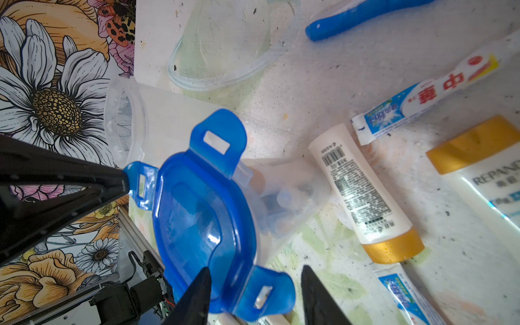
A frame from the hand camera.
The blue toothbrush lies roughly 21 cm from the fingertips.
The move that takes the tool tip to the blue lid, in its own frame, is 4 cm left, 3 cm up and 3 cm forward.
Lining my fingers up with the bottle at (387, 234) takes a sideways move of 11 cm right.
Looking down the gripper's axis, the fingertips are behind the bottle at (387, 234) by 5 cm.
